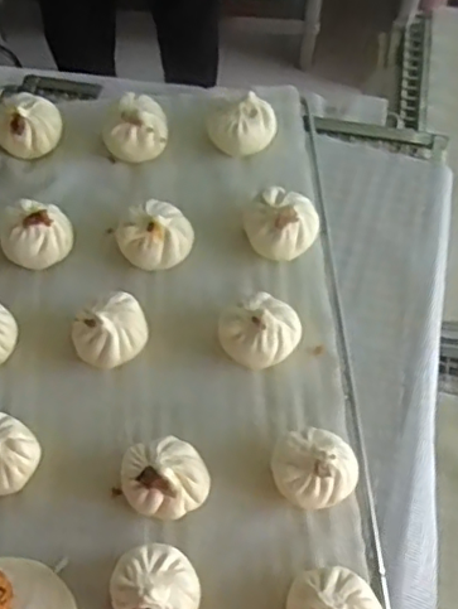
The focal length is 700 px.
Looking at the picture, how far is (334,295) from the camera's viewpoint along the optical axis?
55.4cm

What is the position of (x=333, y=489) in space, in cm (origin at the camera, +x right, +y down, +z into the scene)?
(6.8, 12.1, 45.3)

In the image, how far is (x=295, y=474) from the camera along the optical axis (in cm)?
45.3

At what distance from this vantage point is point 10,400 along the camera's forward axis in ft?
1.678

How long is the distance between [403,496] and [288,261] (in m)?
0.197

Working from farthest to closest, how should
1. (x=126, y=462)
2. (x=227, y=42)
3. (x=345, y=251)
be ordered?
1. (x=227, y=42)
2. (x=345, y=251)
3. (x=126, y=462)

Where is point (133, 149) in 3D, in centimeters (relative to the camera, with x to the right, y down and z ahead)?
(-8.1, -12.9, 59.9)

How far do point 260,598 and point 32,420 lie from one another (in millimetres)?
205

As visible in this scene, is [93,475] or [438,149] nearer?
[93,475]

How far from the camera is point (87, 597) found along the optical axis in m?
0.446

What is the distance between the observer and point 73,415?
509 millimetres

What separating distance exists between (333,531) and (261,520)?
49 mm

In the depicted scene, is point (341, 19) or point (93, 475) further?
point (341, 19)

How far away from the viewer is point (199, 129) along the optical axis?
24.73 inches

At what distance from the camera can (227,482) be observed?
486 millimetres

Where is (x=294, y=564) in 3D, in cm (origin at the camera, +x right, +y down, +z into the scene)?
(4.4, 17.2, 45.7)

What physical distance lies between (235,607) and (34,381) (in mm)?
219

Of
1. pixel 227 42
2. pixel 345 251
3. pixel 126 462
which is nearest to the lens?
pixel 126 462

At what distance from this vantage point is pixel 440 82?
0.766 metres

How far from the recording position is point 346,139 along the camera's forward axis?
64.2 cm

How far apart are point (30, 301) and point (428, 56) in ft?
1.662

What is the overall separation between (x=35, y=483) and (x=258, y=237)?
247 millimetres

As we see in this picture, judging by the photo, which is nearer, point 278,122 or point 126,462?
point 126,462
